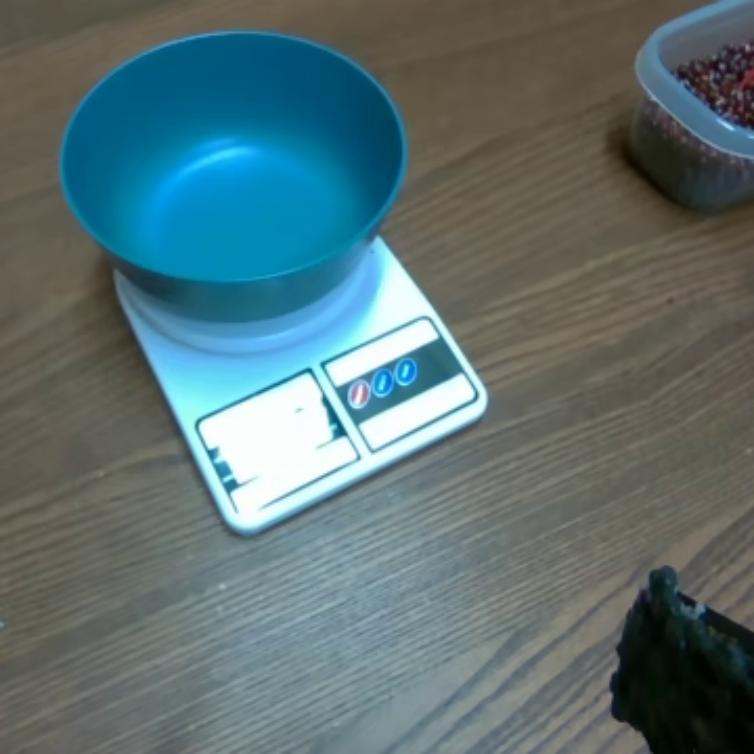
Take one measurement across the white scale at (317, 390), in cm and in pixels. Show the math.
True span: about 15.1 cm
Edge pixels: (173, 408), (420, 291)
Apparent span = sqrt((420 - 173)^2 + (408 - 291)^2) = 273 px
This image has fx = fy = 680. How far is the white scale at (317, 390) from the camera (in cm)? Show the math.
Distance from the camera = focal length * true span / apparent span = 680 * 15.1 / 273 = 37.6 cm
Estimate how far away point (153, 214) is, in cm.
38.2
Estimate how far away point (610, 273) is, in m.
0.421
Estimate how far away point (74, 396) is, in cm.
37.8
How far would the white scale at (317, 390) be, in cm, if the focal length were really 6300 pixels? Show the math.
Distance from the camera = focal length * true span / apparent span = 6300 * 15.1 / 273 = 348.5 cm
